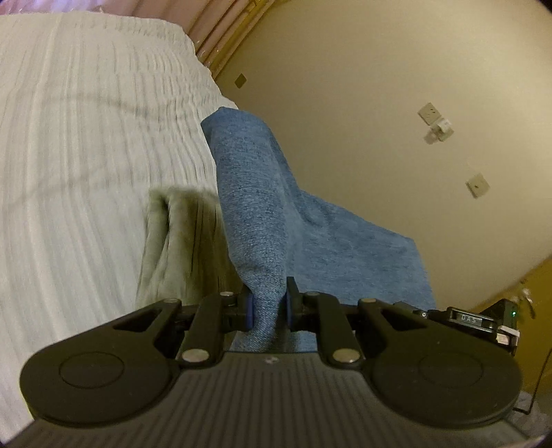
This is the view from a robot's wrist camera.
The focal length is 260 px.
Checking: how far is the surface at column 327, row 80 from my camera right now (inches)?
42.3 inches
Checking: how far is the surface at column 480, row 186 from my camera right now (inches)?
32.1 inches
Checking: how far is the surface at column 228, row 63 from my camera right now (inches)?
55.9 inches
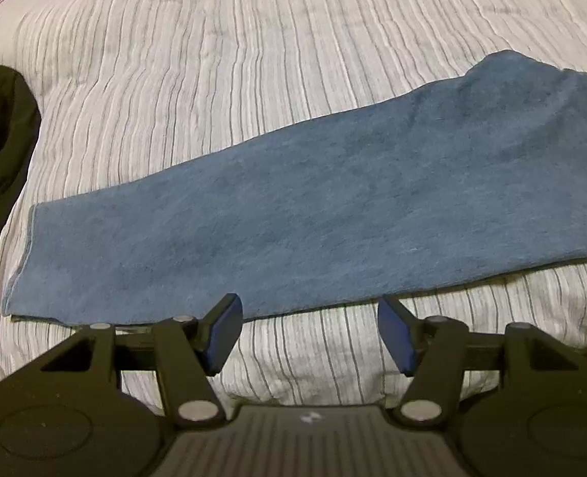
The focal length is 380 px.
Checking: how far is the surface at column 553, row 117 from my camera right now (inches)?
12.2 inches
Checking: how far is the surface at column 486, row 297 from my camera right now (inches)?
10.9 inches
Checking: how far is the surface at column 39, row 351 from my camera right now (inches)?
13.3 inches
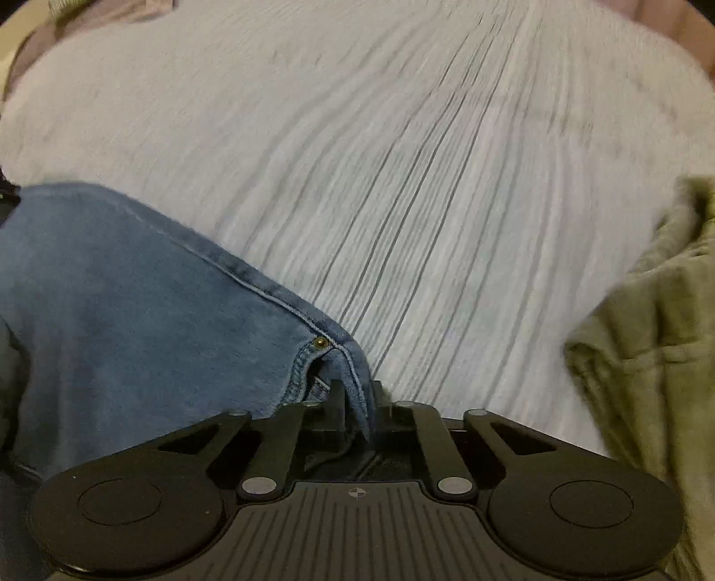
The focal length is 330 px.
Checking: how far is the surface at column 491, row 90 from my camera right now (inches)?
7.5 inches
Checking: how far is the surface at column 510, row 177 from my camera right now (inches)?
6.3 inches
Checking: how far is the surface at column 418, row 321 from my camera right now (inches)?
5.3 inches
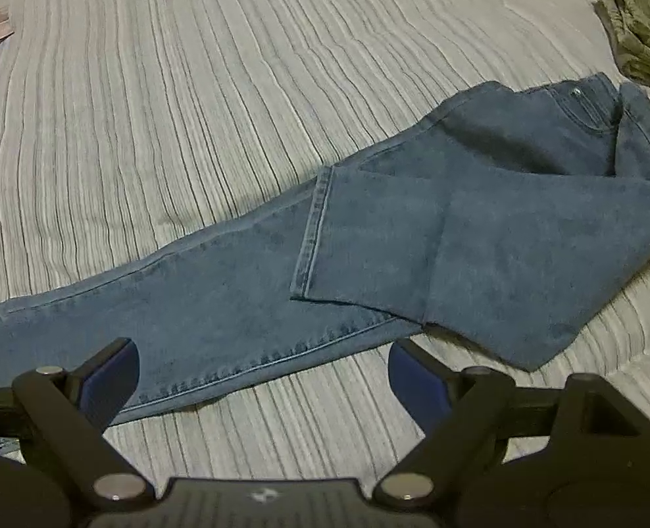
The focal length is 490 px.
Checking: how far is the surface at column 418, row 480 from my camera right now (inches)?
2.5 inches
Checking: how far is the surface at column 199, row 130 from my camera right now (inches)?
17.2 inches
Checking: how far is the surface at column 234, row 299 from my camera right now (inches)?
13.8 inches
